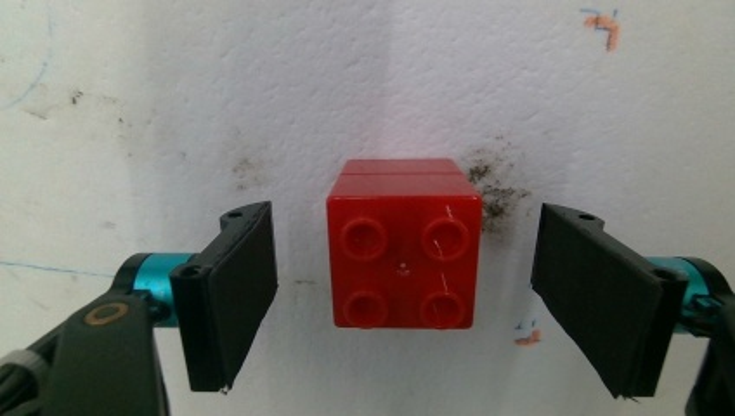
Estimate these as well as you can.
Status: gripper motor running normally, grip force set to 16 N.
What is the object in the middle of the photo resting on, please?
The red brick is on a white surface with dark smudges.
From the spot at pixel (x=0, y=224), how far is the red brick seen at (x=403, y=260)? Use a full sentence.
As the crow flies, the spot at pixel (x=0, y=224) to the red brick seen at (x=403, y=260) is 5 inches.
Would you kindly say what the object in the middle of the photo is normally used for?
Building toy structures
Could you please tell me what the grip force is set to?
16 N
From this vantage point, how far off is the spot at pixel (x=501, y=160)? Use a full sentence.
From where the picture was taken, the spot at pixel (x=501, y=160) is about 4 inches away.
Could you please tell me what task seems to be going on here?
Grasping a red toy brick
